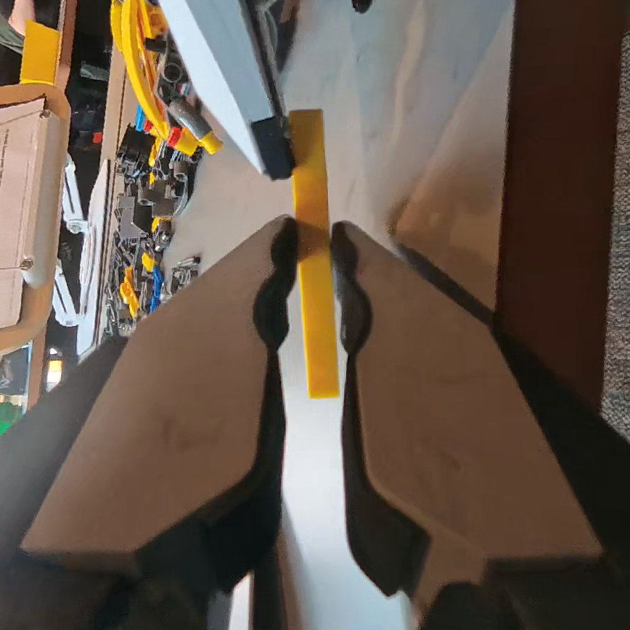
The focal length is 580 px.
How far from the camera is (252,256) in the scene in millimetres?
115

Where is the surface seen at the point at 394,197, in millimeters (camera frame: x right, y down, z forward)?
(20, -30, 145)

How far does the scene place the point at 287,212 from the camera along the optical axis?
0.205 metres

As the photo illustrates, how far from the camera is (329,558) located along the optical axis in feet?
0.531

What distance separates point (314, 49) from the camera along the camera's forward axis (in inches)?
7.64

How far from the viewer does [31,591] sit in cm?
6.3

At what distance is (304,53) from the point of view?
20.1cm

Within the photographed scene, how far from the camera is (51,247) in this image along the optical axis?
58.0cm

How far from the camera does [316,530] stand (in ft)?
0.554

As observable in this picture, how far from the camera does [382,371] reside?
0.293 feet
